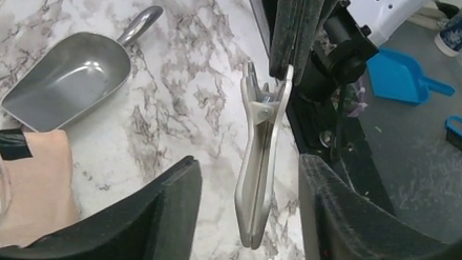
Along the tool's pointing axis, how far past the tip is the grey metal scoop in centimeters?
About 26.8 centimetres.

how far in front of the tool tip is the grey metal handle, along the approach
(in centimeters)
About 33.7 centimetres.

left or right for the grey metal handle
Left.

what's the side-to-side gap from the fingers to the grey metal scoop
(in centimeters)
Left 19.9 centimetres.

